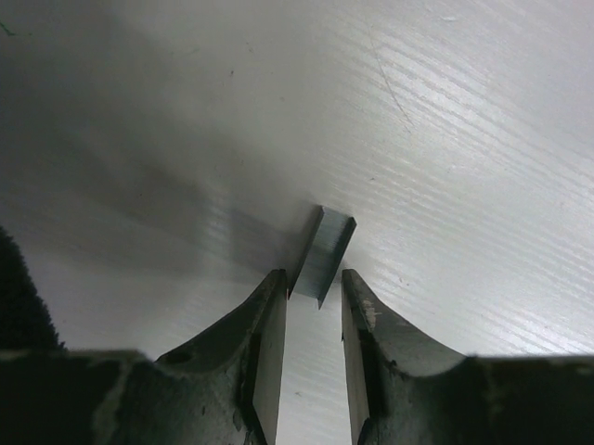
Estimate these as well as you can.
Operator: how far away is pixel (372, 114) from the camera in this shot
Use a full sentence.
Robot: In camera coordinates, pixel (372, 114) has a depth of 132 millimetres.
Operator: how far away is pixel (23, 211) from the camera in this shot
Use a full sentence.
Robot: In camera coordinates, pixel (23, 211) has a depth of 141 millimetres.
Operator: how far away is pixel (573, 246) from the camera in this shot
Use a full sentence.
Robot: In camera coordinates, pixel (573, 246) has a depth of 149 millimetres.
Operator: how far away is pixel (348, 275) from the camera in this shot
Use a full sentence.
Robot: In camera coordinates, pixel (348, 275) has a depth of 126 millimetres.
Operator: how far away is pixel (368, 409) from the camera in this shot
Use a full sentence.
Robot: In camera coordinates, pixel (368, 409) has a depth of 67 millimetres.
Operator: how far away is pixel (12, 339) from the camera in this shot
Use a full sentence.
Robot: In camera coordinates, pixel (12, 339) has a depth of 65 millimetres.
